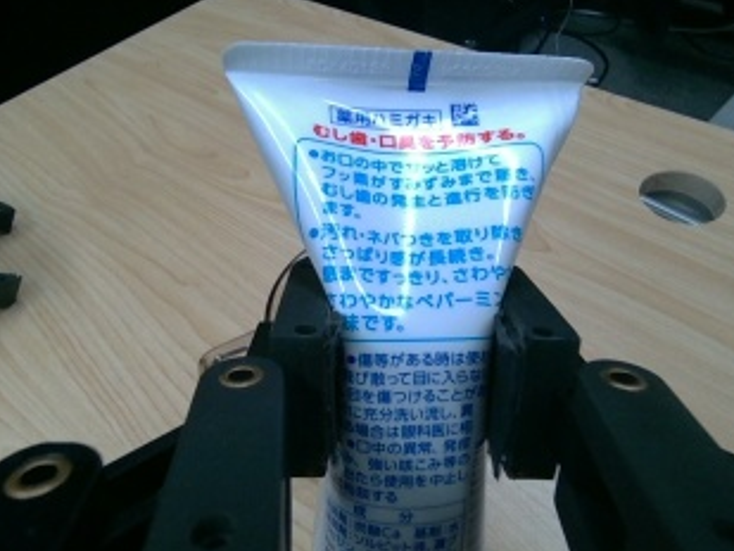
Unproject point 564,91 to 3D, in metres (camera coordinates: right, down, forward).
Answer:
(0.033, -0.031, 0.087)

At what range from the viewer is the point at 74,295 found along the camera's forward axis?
33.0 cm

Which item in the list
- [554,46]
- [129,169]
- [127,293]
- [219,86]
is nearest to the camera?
[127,293]

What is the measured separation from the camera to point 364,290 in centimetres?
8.4

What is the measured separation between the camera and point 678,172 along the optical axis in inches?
13.59

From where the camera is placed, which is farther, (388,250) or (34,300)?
(34,300)

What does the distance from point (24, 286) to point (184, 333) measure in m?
0.130

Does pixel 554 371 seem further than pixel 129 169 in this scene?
No

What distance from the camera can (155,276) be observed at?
0.333m

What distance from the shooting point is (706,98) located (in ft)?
4.549

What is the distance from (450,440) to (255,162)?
0.346 m

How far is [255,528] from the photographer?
0.048m

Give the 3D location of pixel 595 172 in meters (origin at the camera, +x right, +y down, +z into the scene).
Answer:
(0.155, -0.070, 0.353)

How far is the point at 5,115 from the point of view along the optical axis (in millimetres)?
482

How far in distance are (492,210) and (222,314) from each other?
9.84 inches

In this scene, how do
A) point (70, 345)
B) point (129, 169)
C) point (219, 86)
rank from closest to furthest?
point (70, 345) < point (129, 169) < point (219, 86)

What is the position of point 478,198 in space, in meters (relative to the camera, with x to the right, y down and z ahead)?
(0.018, -0.013, 0.084)

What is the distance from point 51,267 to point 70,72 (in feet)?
0.925

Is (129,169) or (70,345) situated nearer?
(70,345)

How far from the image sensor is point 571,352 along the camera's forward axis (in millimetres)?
75

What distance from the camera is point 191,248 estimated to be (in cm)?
34.6
